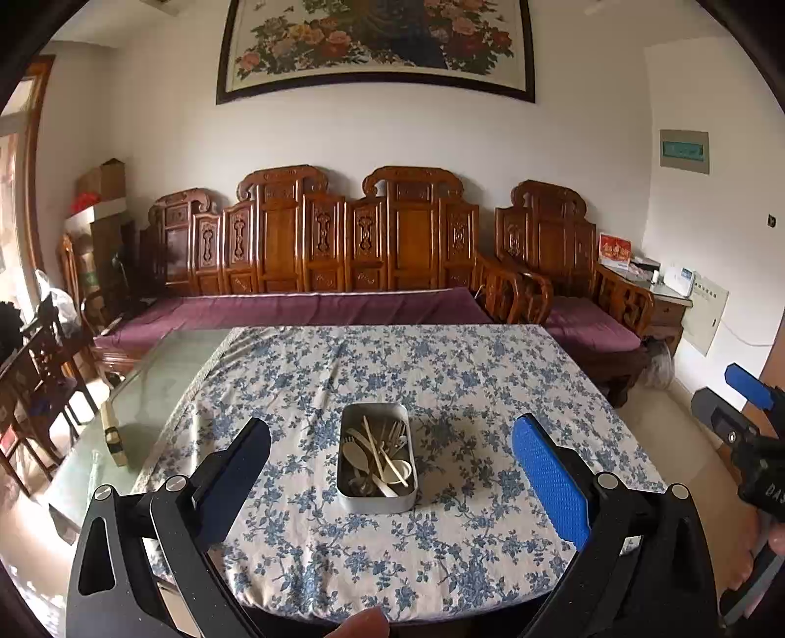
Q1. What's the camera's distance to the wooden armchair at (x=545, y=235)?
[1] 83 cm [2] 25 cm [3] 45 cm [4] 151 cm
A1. [4] 151 cm

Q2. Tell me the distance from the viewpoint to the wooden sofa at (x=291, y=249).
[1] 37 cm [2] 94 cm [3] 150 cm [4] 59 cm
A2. [3] 150 cm

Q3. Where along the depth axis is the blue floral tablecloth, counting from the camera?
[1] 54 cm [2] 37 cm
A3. [2] 37 cm

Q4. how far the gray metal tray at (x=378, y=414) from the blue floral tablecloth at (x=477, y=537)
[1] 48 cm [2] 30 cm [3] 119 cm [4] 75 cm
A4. [2] 30 cm

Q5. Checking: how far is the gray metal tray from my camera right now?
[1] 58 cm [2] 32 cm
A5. [1] 58 cm

